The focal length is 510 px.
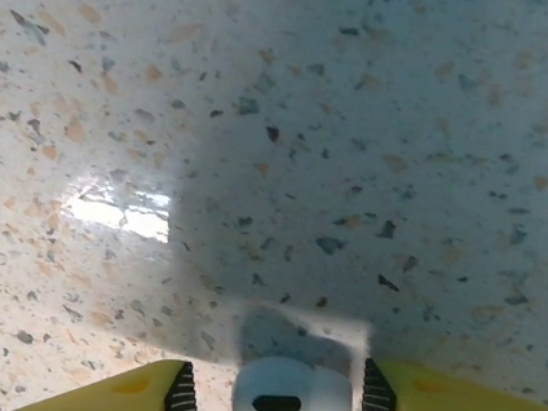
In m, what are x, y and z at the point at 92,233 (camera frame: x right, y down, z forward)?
(-0.034, 0.005, 0.093)

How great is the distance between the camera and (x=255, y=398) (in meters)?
0.090

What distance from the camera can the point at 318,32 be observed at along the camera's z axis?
71mm

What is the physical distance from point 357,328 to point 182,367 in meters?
0.031

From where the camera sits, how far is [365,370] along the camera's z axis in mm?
90

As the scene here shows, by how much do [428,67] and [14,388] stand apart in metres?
0.112

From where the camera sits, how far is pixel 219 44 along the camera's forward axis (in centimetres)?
7.5

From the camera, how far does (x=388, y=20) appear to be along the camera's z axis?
6.9 cm

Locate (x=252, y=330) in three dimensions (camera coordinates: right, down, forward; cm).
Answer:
(-0.4, 2.3, 9.6)

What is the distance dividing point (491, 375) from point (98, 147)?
7.9 cm

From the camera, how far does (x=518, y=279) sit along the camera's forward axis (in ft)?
0.267

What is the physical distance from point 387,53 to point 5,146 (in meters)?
0.067

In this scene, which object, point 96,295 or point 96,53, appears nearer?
point 96,53

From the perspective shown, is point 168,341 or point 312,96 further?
point 168,341

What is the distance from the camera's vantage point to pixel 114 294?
0.099 meters

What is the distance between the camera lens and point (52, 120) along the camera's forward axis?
0.085 m

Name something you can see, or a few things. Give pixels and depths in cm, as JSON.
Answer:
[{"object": "white earbud", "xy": [292, 401], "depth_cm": 9.0}]

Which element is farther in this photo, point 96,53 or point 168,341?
point 168,341
